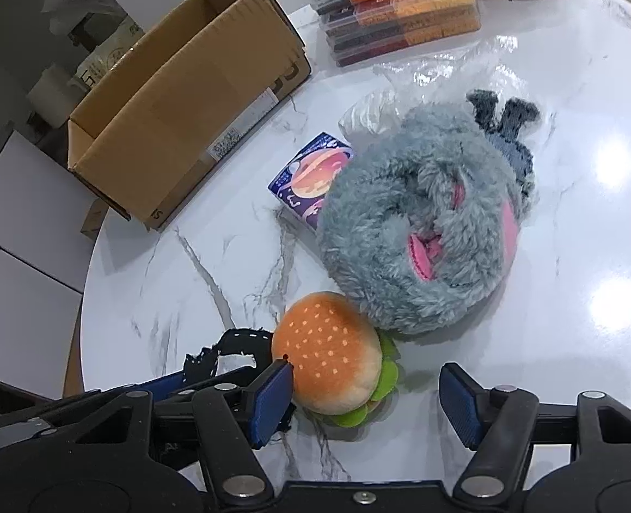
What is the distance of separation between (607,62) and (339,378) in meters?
0.263

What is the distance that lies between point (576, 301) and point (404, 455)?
0.103 metres

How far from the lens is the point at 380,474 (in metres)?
0.160

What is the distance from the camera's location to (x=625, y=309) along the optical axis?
5.43 inches

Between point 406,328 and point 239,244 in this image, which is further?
point 239,244

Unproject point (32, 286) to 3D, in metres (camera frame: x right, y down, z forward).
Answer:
(-1.166, 0.106, 1.363)

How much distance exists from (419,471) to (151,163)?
27.3 cm

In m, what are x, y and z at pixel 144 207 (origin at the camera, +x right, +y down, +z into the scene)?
(-0.138, -0.040, 0.304)

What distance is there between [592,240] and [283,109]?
10.29 inches

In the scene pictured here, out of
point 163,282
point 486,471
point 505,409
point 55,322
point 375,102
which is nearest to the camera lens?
point 486,471

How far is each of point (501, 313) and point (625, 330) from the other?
59 millimetres

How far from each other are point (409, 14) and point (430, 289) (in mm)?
240

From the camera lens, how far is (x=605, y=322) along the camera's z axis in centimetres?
14.1

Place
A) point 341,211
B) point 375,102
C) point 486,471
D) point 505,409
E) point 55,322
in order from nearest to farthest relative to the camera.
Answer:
point 486,471 → point 505,409 → point 341,211 → point 375,102 → point 55,322

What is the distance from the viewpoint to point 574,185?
6.95 inches

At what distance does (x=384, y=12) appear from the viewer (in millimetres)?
271

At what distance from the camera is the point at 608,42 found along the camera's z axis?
0.205 metres

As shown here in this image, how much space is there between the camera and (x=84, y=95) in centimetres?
154.3

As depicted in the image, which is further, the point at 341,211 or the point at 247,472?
the point at 341,211

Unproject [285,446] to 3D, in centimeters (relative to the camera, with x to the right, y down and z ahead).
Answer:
(-1.7, 9.5, 18.8)

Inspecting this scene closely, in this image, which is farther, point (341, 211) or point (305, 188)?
point (305, 188)

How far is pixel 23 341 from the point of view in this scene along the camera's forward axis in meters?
1.272

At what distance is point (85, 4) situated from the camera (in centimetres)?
89.9
